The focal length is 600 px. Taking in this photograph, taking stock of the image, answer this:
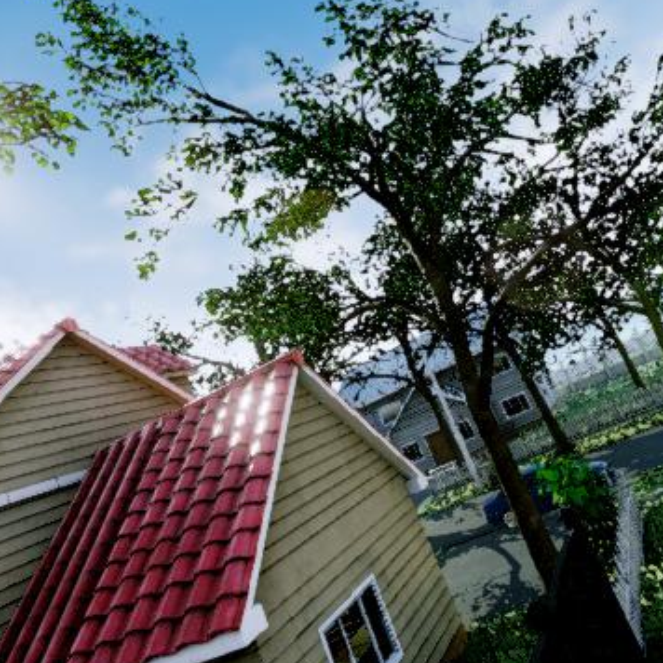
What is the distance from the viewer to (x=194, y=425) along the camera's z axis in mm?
12258

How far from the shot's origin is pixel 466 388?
12.0 m

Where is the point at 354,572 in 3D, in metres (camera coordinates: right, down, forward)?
(0.51, 4.04, 11.05)

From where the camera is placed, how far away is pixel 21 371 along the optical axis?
42.7ft

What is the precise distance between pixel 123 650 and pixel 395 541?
17.6ft

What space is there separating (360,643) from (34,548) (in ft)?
23.4

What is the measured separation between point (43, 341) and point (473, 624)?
11064 mm

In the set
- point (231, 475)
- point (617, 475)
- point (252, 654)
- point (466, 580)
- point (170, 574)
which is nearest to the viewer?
point (252, 654)

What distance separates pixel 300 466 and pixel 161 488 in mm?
2410

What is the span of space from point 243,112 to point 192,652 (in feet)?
32.0

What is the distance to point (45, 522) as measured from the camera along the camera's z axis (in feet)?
41.4

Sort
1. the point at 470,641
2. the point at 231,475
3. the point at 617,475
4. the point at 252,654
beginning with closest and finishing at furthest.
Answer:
the point at 252,654 < the point at 231,475 < the point at 470,641 < the point at 617,475

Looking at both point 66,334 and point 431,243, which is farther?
point 66,334

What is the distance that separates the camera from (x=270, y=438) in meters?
10.3

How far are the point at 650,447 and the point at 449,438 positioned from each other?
1479 centimetres

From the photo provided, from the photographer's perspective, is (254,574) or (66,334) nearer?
(254,574)

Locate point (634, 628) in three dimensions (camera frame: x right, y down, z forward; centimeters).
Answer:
(475, 453, 948)

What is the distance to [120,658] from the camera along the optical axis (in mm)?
9029

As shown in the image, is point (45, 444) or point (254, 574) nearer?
point (254, 574)

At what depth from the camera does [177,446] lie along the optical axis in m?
11.9

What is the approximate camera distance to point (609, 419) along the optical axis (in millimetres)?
30752

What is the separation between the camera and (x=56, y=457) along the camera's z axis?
13.3 m

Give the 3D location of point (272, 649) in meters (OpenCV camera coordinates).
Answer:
(-0.68, 4.13, 8.86)
